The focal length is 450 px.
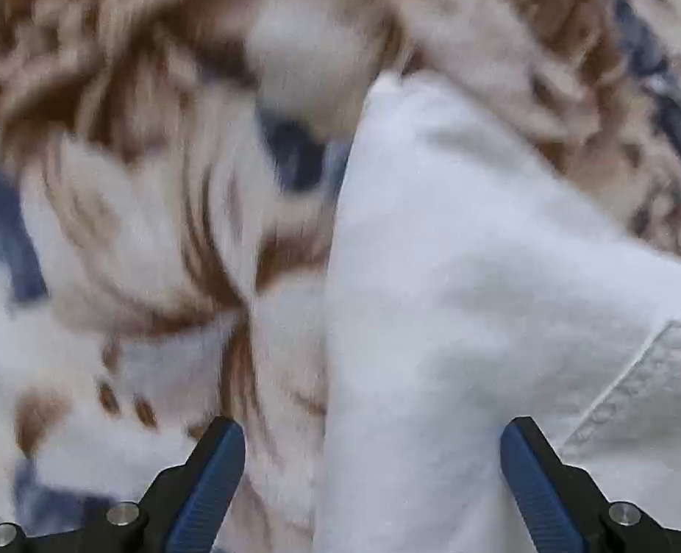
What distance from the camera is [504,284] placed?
4.60 inches

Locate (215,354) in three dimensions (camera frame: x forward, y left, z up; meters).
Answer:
(0.135, 0.039, -0.024)

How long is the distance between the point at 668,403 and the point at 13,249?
8.94 inches

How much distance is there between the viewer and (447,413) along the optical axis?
0.11 metres

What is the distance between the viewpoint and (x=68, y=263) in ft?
0.42

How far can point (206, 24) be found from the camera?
0.450 feet

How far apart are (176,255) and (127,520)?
8.4 cm

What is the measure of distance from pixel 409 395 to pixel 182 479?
0.201 feet

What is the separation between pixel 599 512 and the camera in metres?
0.07

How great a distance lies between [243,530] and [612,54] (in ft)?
0.82

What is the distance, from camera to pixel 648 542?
0.185 feet

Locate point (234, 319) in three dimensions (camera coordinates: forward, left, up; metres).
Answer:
(0.137, 0.033, -0.013)

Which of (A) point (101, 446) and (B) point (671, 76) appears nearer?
(A) point (101, 446)

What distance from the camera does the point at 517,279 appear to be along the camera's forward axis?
117mm

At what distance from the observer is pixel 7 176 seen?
0.407 feet

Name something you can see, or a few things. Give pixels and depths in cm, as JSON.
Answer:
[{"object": "floral blanket", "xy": [88, 112], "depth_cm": 13.0}, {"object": "white pants", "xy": [485, 333], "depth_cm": 11.7}]
